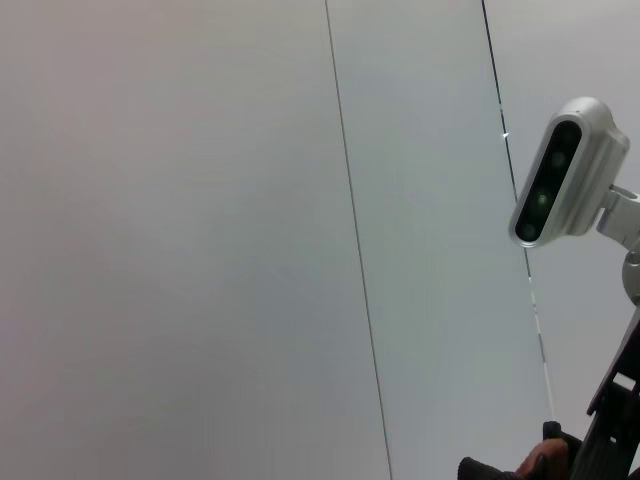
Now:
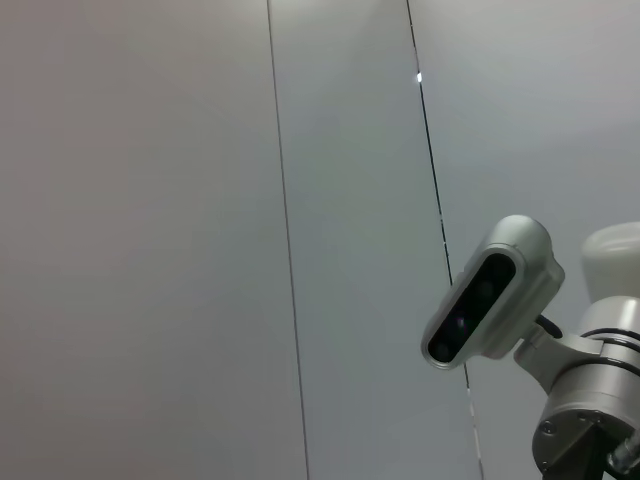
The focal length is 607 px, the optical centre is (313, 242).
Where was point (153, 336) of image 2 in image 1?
[224, 220]
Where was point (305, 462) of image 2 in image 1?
[371, 332]
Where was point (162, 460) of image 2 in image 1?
[242, 328]
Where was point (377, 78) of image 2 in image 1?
out of view
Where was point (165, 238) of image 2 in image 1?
[227, 128]
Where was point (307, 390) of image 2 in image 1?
[370, 268]
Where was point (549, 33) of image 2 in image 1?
out of view
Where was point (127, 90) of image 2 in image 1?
out of view
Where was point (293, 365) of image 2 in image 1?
[355, 245]
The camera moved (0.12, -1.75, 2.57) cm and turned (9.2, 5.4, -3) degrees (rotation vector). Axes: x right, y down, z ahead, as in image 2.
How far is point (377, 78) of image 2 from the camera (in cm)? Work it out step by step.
Same point in image 1: out of view, so can't triangulate
Estimated depth ≈ 97.8 cm
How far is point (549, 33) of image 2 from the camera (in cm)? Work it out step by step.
Same point in image 1: out of view, so can't triangulate
Estimated depth ≈ 95.1 cm
